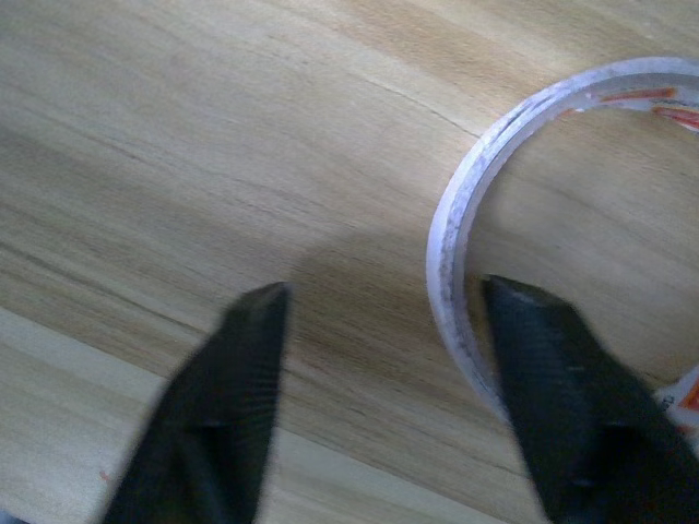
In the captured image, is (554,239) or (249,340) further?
(554,239)

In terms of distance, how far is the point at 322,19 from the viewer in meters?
0.098

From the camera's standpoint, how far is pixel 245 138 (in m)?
0.104

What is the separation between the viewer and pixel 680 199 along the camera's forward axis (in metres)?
0.102

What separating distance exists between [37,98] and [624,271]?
0.150 m

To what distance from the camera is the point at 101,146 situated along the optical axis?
4.14 inches

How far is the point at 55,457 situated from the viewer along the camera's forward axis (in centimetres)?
12.4

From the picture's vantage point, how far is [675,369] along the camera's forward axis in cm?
10.9

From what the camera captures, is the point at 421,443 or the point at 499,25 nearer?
the point at 499,25

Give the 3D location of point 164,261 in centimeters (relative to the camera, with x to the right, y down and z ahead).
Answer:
(-4.6, 0.1, 11.0)

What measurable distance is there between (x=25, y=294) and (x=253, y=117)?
7.8 centimetres

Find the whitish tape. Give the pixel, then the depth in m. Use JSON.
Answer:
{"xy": [453, 263], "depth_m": 0.095}

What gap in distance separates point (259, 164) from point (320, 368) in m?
0.054

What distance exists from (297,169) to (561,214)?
0.065m

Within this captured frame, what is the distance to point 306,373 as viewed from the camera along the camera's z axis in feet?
0.369

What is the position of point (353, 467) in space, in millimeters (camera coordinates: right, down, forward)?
(3, 59, 119)

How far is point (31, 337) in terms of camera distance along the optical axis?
0.116 m

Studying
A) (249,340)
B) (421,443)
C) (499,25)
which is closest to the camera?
(249,340)
